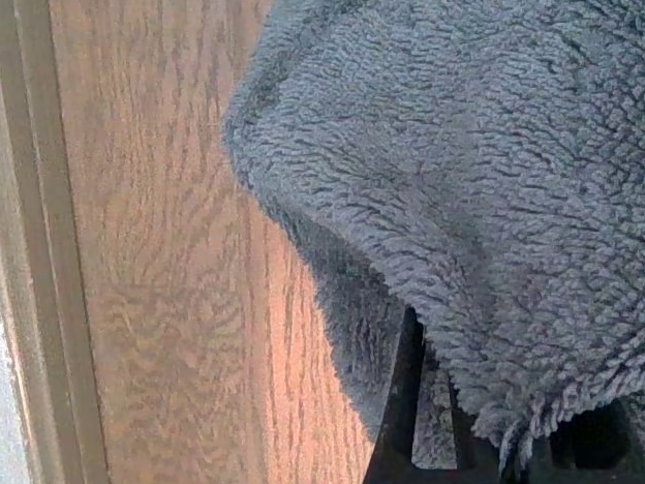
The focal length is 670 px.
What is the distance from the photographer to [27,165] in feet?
1.470

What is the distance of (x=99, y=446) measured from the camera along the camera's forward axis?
552mm

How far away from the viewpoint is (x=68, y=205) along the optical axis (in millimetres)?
492

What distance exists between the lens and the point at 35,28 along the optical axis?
1.475ft

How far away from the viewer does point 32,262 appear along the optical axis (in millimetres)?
457

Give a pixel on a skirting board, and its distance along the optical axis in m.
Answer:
(35, 277), 0.460 m

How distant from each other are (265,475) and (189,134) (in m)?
0.277

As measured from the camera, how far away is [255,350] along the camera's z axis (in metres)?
0.518

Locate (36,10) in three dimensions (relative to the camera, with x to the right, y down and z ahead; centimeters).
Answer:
(-16.8, -13.7, 44.9)

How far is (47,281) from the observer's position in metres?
0.473

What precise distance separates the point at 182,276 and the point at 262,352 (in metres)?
0.080

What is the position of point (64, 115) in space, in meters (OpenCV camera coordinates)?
(-0.165, -0.081, 0.478)

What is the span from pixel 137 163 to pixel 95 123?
0.036 metres

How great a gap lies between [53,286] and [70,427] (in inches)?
4.26

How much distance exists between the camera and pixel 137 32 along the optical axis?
17.92 inches
